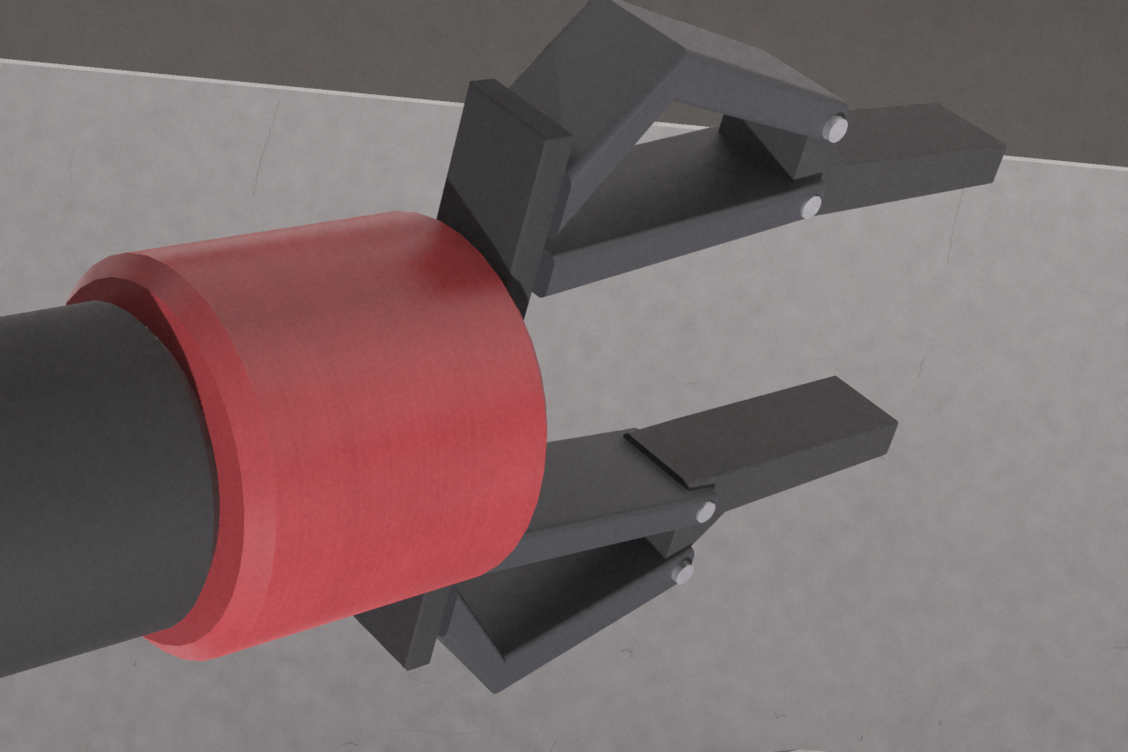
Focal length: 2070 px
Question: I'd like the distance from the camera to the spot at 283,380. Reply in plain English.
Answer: The distance from the camera to the spot at 283,380 is 29 centimetres.

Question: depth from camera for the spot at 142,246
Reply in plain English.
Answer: From the viewpoint of this photo, the spot at 142,246 is 68 centimetres away.

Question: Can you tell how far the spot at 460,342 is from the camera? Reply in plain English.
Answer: Along the camera's viewing axis, the spot at 460,342 is 31 centimetres out.

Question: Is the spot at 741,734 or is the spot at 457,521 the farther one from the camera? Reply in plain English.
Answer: Measured from the camera, the farther of the spot at 741,734 and the spot at 457,521 is the spot at 741,734.

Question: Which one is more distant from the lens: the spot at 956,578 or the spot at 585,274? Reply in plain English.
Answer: Depth comparison of the spot at 956,578 and the spot at 585,274: the farther is the spot at 956,578.

